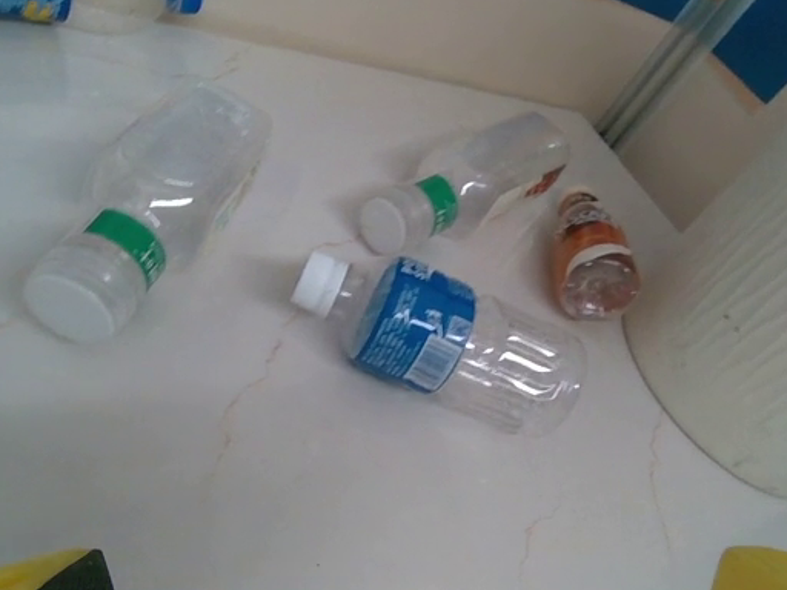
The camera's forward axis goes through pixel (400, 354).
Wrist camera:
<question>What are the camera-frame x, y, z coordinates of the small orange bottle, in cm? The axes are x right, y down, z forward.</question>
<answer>(13.7, -5.6, 42.5)</answer>
